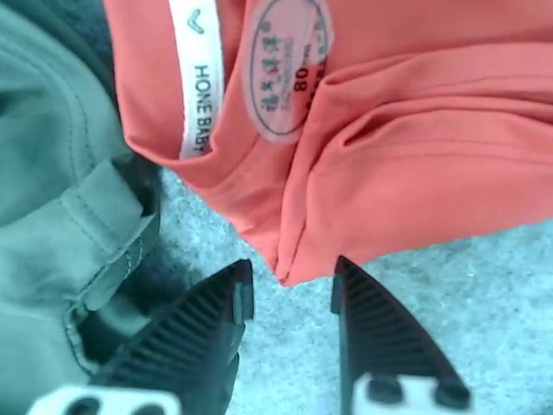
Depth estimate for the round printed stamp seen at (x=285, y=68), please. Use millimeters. 97 mm
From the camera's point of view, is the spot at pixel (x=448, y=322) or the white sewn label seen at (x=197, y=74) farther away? the spot at pixel (x=448, y=322)
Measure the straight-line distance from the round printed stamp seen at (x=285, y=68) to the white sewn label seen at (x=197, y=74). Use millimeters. 22 mm
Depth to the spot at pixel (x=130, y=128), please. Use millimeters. 97 mm
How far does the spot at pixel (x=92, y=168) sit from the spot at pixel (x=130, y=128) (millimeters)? 16 mm
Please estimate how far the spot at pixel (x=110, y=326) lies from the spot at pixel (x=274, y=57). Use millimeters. 105 mm
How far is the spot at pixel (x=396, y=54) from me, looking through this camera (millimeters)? 111 mm
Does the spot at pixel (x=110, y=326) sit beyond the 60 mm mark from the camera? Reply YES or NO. YES
